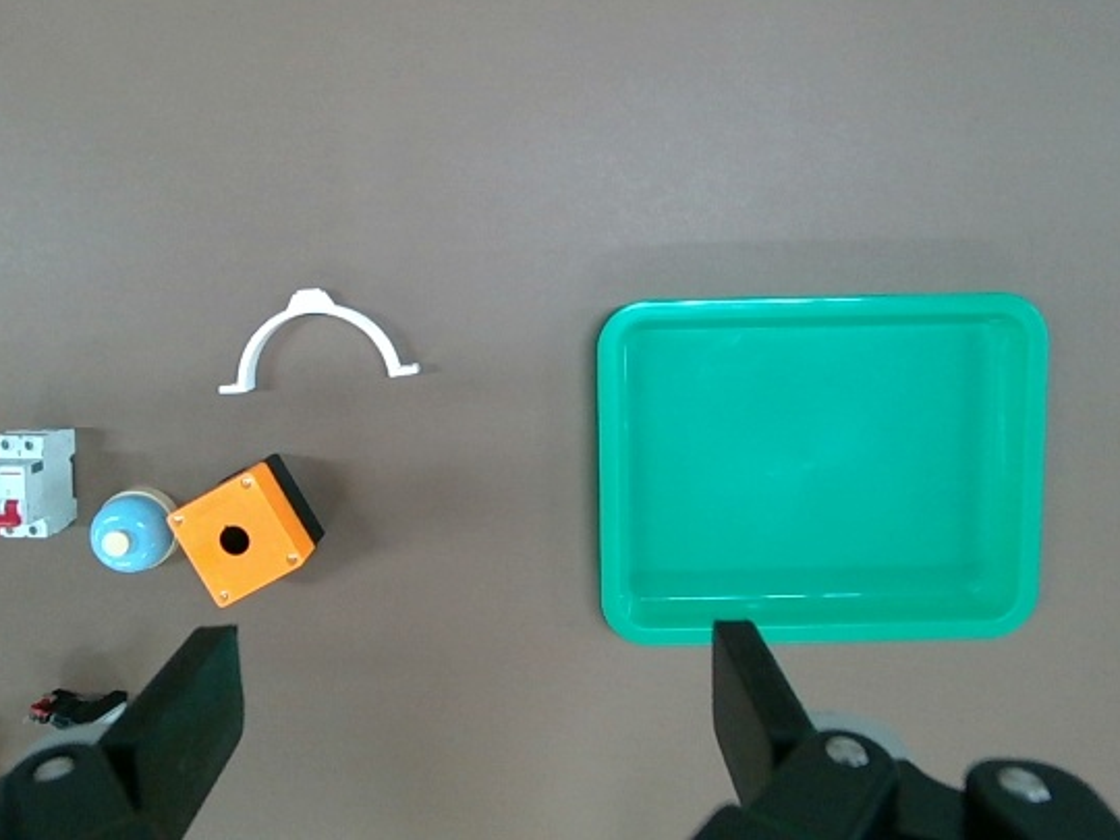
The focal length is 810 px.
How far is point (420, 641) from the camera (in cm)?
64.3
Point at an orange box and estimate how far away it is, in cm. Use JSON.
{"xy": [249, 529], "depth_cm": 56.9}
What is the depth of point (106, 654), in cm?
64.7
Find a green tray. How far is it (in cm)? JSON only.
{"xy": [822, 465], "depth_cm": 62.2}
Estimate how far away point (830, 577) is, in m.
0.630
